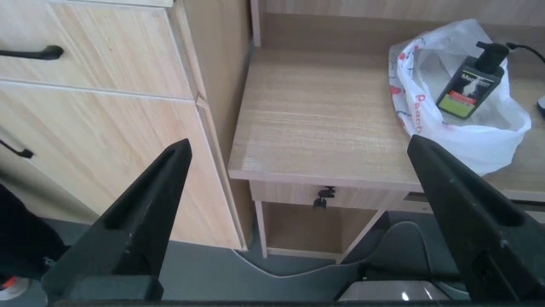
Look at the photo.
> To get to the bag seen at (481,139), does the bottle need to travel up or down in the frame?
down
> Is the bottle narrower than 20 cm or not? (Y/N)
Y
